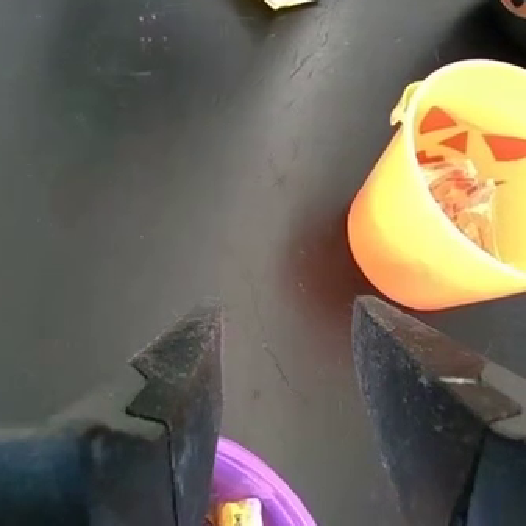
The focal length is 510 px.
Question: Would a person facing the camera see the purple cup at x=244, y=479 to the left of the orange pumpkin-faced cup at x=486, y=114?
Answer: no

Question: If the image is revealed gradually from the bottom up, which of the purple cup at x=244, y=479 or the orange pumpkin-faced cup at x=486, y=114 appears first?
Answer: the purple cup

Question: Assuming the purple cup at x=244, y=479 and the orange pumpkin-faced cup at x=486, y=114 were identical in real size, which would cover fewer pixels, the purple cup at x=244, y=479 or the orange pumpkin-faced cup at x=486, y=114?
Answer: the orange pumpkin-faced cup

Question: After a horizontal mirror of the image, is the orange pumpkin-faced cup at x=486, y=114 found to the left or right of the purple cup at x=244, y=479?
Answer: left

